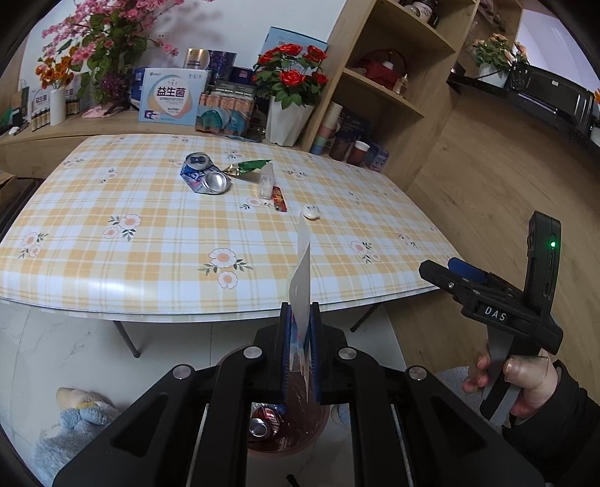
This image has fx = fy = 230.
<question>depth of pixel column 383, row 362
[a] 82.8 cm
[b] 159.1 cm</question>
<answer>a</answer>
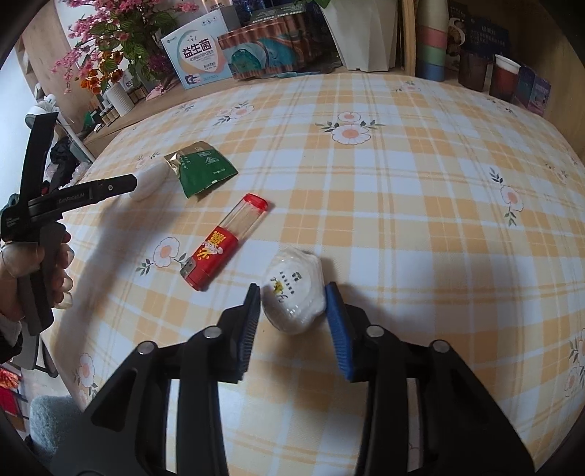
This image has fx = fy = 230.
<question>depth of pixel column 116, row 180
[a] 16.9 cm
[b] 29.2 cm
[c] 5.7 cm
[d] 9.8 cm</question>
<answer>a</answer>
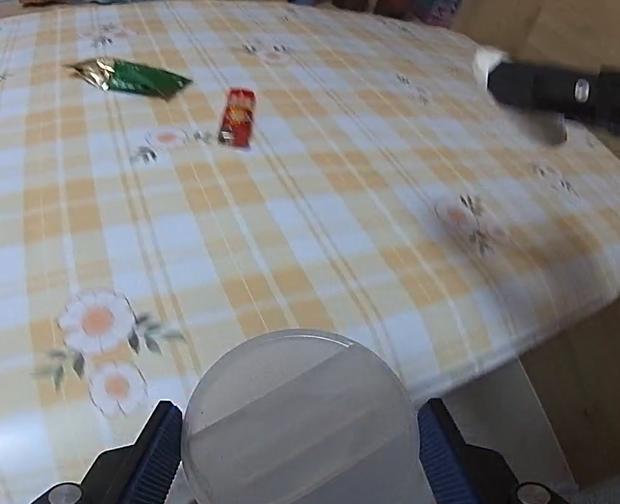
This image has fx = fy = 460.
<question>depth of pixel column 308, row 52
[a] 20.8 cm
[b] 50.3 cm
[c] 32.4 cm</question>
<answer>b</answer>
